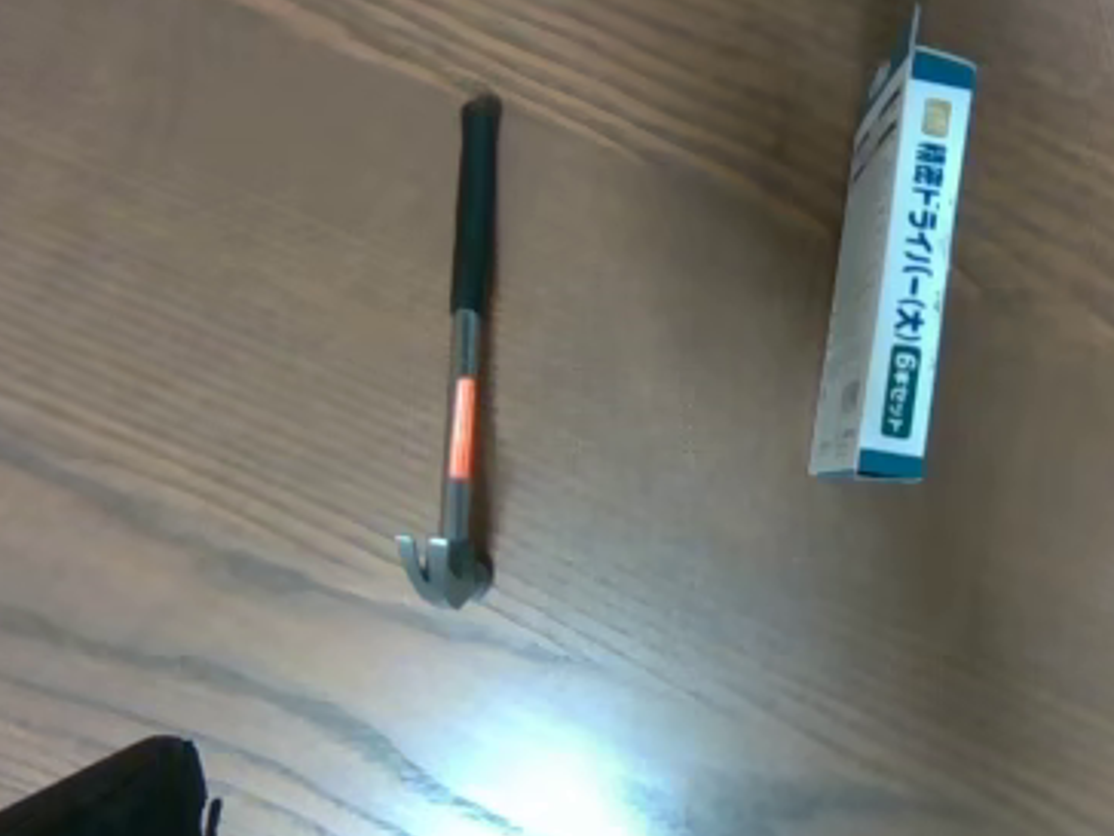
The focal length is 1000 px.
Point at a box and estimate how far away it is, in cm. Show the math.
Position in the image: (910, 145)
Edges: (865, 479), (923, 48)
Apparent size = sqrt((923 - 865)^2 + (479 - 48)^2) = 435 px
True size ≈ 13.4 cm
Depth = focal length * true size / apparent size = 1000 * 13.4 / 435 = 30.8 cm
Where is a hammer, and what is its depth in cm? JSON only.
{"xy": [445, 574], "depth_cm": 32.5}
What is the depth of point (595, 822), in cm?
36.2
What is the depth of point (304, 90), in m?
0.379
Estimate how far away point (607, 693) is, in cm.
36.5
